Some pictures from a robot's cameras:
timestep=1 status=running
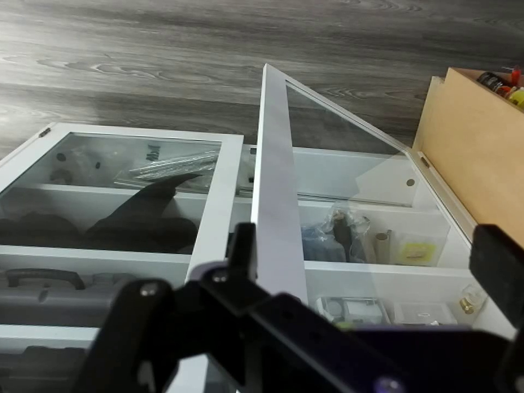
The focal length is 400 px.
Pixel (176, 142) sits 1.33 meters from the camera.
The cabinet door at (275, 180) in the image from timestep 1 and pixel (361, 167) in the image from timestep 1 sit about 0.92 meters from each other.
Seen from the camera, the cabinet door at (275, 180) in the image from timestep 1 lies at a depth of 0.59 meters.
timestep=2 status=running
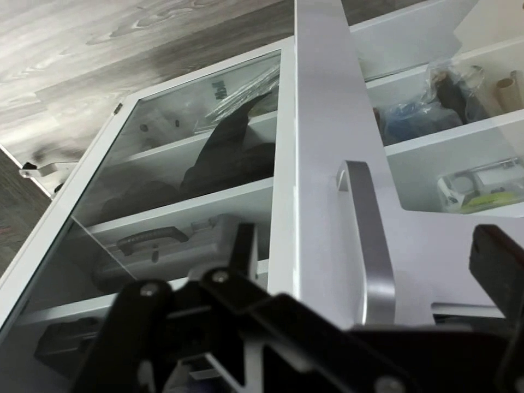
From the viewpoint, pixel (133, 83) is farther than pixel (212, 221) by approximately 0.64 meters.
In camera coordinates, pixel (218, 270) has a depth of 0.12 meters.
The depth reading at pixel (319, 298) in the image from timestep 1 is 0.92 meters.
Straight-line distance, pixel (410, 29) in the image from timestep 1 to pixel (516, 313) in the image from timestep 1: 1.35 meters.
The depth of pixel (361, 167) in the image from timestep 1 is 1.44 meters.
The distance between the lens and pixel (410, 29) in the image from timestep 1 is 1.27 meters.
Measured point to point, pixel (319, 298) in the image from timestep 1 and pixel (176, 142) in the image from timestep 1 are 0.71 meters apart.
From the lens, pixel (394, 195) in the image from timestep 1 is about 1.42 meters away.
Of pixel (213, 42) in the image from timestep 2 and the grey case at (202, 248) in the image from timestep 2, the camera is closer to the grey case at (202, 248) in the image from timestep 2.
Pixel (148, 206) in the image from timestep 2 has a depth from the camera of 0.98 meters.
